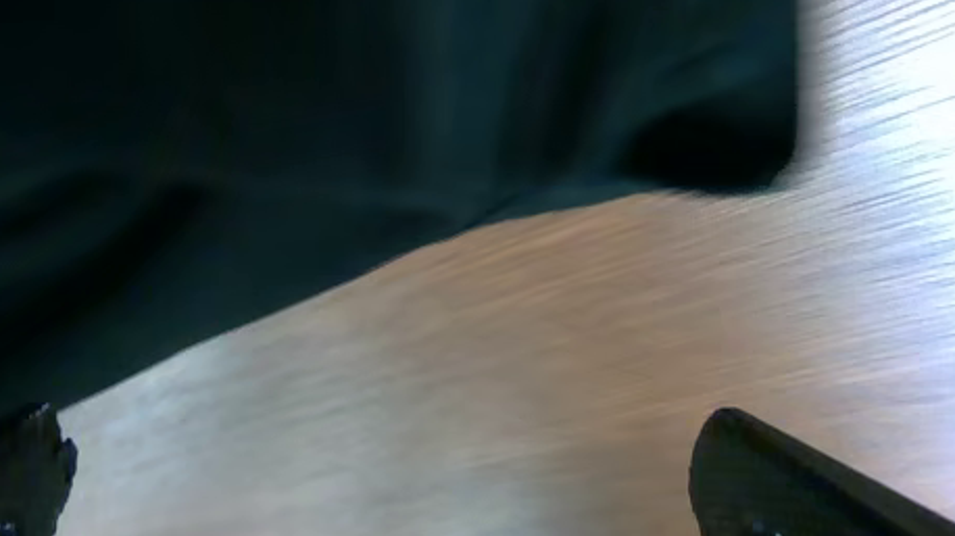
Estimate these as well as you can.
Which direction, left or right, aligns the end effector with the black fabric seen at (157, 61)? Pretty sure it's left.
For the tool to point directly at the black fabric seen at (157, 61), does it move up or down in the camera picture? Up in the wrist-cam view.
